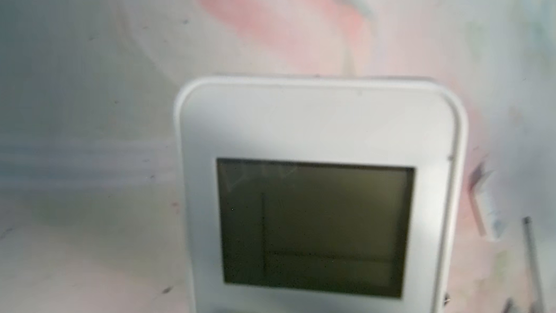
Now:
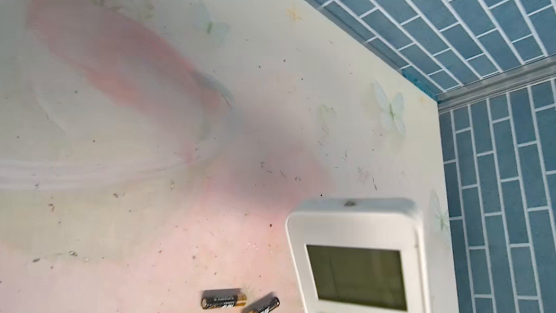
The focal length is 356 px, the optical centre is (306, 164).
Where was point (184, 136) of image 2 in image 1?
hidden
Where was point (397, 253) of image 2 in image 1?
moved
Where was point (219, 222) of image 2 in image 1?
hidden
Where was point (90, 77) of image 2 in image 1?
out of view
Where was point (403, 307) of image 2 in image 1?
moved
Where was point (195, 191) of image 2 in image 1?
hidden
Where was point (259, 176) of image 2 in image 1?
hidden
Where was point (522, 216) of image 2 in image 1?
out of view
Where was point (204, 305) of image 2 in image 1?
out of view
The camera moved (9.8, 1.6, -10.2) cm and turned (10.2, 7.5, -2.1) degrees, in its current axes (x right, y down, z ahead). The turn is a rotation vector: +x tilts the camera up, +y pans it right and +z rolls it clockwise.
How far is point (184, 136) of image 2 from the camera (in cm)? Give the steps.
Match in image 1: hidden, so can't triangulate
Depth by eye ~ 33.5 cm
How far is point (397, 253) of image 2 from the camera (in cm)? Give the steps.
Match in image 1: it moved, so can't triangulate
Depth by eye ~ 12.8 cm
